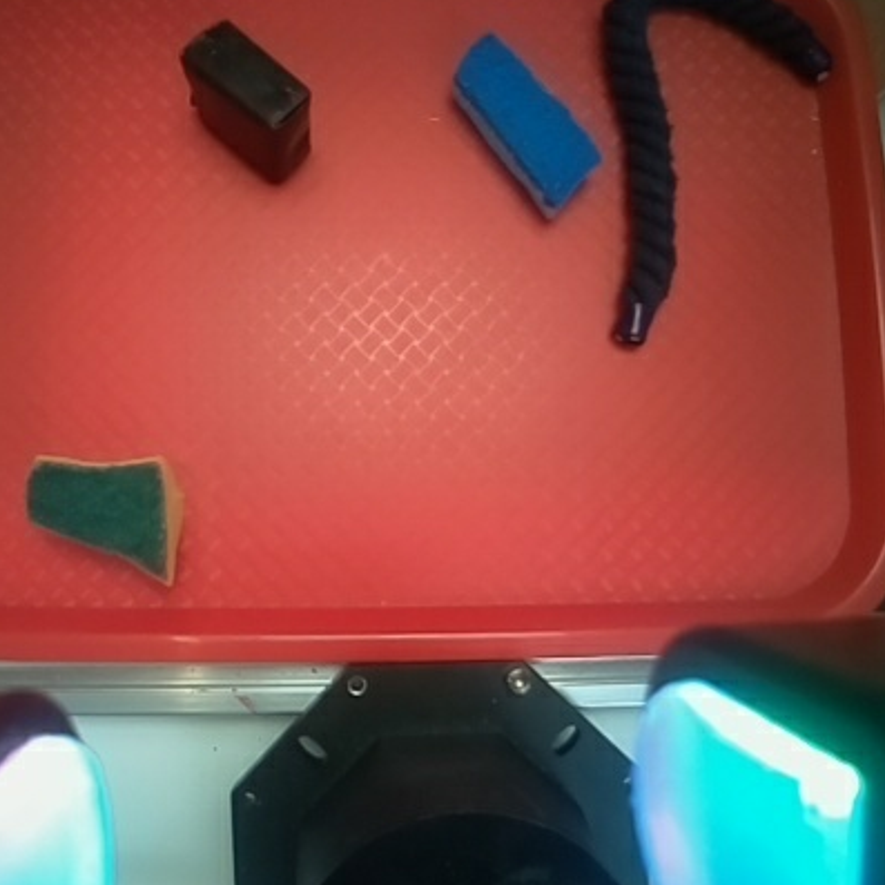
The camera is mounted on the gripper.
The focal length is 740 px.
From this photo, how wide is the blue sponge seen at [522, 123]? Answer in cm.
3.3

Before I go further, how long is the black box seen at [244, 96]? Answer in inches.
2.2

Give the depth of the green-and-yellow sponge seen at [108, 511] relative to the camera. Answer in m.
0.267

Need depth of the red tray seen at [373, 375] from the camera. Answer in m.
0.287

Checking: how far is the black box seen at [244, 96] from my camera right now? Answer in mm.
251

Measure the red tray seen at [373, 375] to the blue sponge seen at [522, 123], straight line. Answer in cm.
11.5

